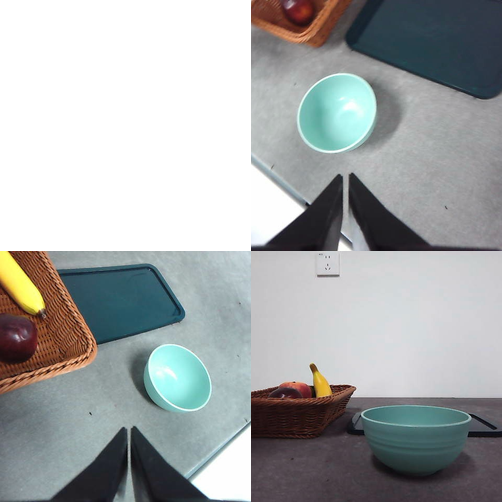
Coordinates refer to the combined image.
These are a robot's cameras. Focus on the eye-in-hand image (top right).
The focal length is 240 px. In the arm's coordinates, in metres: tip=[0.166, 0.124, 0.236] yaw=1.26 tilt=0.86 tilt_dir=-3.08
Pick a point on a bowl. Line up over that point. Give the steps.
Bowl: at (337, 113)
Spot straight below the gripper: (409, 210)
Offset right in the image ≈ -0.097 m
Offset up in the image ≈ 0.149 m
Image right, in the arm's axes = (cos(yaw), sin(yaw)) = (cos(1.26), sin(1.26)) = (0.306, 0.952)
Image up, in the arm's axes = (-sin(yaw), cos(yaw)) = (-0.952, 0.306)
Move = offset right × image right + offset up × image up = -0.097 × (0.306, 0.952) + 0.149 × (-0.952, 0.306) = (-0.172, -0.047) m
Target = tip + move = (0.166, 0.124) + (-0.172, -0.047) = (-0.006, 0.077) m
Distance to move = √((-0.172)² + (-0.047)²) = 0.178 m
Lined up before moving (within 0.02 m)? 0.178 ≥ 0.02, so no
